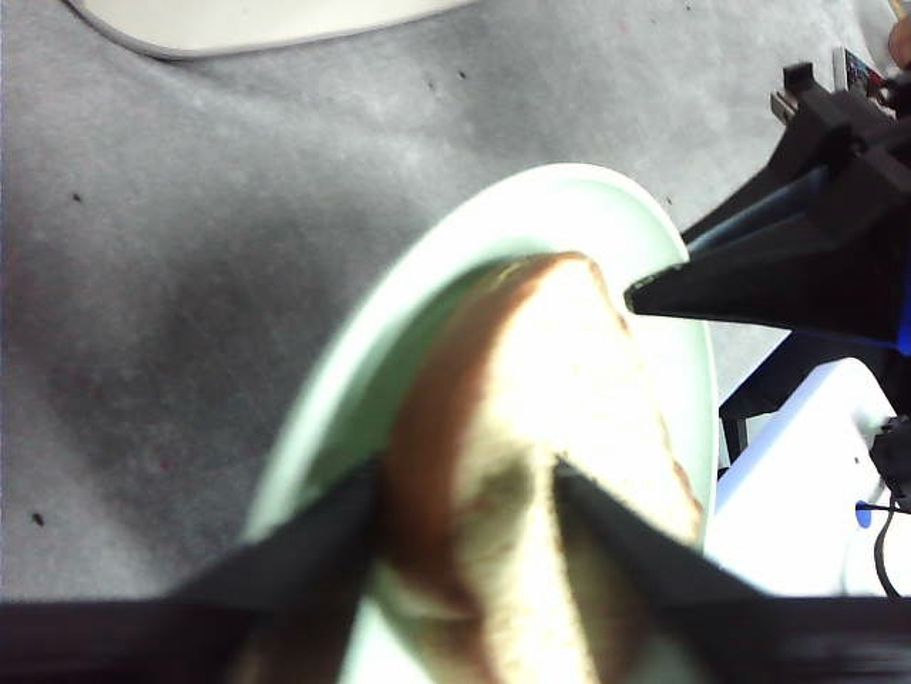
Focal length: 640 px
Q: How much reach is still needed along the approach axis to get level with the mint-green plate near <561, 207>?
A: Roughly 0.042 m.
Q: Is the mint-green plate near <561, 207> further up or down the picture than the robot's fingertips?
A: Up.
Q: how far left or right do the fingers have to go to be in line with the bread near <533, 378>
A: Right 0.013 m.
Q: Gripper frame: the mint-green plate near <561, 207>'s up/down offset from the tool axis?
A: Up 0.048 m.
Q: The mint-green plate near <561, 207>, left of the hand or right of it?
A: Right.
